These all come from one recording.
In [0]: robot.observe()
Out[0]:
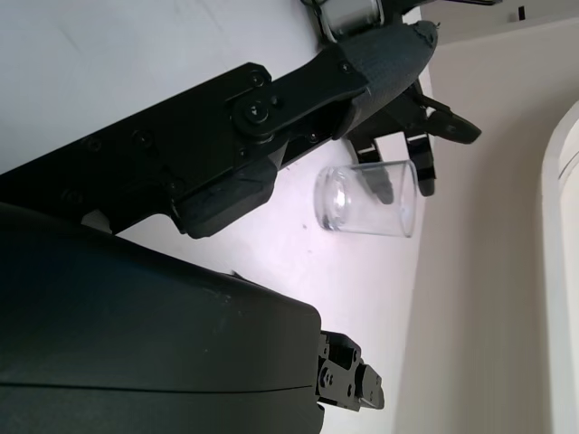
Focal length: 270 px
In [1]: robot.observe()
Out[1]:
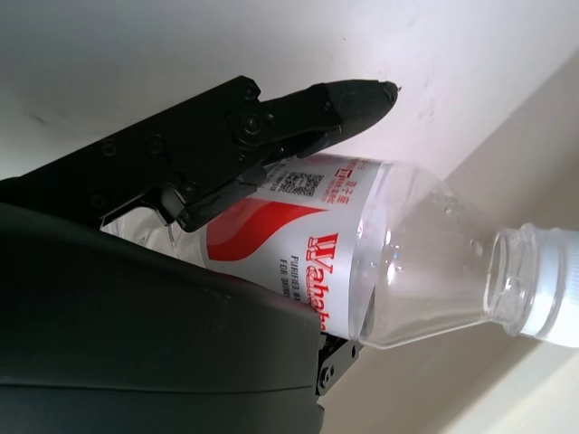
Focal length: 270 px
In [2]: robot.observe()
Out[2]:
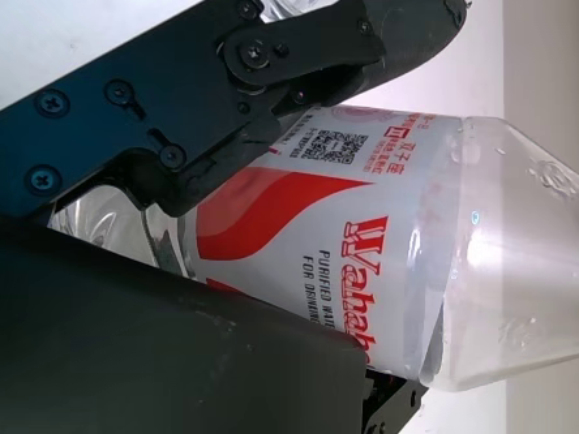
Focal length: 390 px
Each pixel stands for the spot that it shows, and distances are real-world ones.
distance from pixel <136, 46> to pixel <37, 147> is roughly 23 mm
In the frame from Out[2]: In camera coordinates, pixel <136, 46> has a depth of 67 mm.
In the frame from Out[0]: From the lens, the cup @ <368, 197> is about 276 mm away.
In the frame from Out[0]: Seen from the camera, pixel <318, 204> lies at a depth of 281 mm.
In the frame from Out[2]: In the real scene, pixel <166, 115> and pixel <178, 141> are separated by 5 mm, point to point.
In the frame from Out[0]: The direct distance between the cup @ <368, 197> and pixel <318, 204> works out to 50 mm.
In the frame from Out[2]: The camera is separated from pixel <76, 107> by 63 mm.
